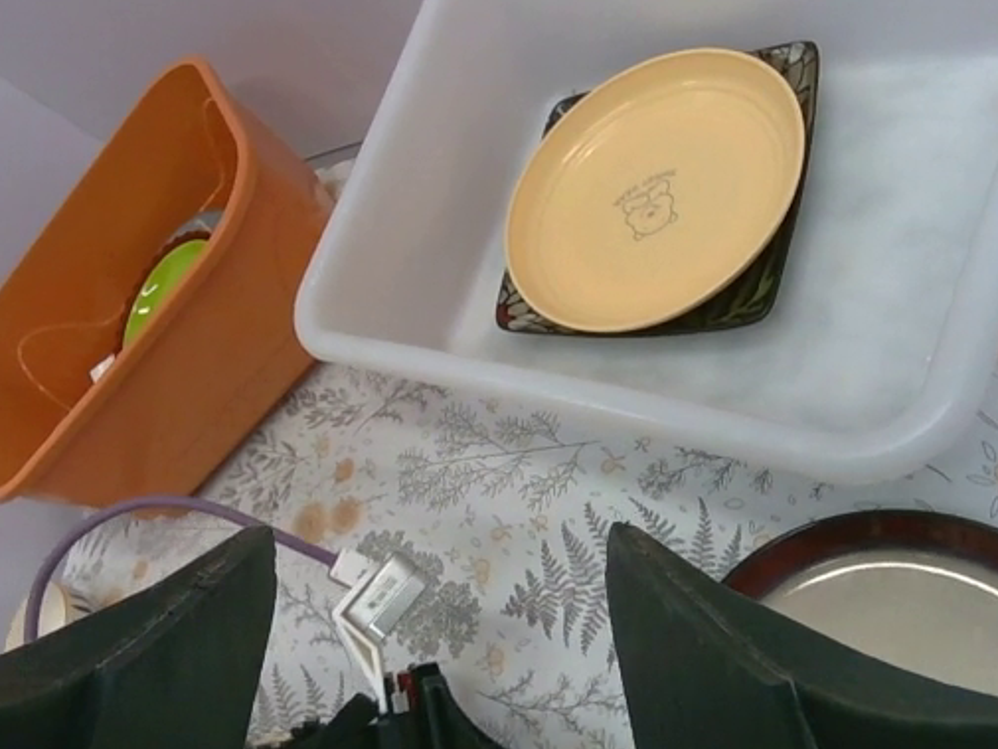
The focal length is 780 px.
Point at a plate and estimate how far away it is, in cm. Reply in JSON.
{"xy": [659, 186], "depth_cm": 50.1}
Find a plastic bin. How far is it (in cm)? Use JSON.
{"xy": [216, 358], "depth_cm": 60.5}
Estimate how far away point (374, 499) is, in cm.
59.8
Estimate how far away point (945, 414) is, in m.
0.269
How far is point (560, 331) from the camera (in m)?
0.502
